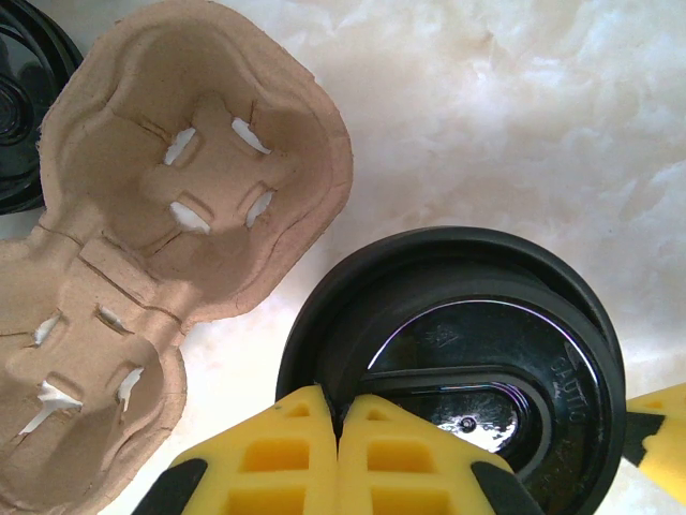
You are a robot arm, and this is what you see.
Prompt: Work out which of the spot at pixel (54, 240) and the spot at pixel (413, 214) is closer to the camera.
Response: the spot at pixel (54, 240)

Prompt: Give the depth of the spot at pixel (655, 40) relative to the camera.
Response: 207 mm

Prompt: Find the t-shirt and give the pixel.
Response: The camera can't see the t-shirt from here.

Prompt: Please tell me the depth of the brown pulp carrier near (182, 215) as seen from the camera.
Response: 203 mm

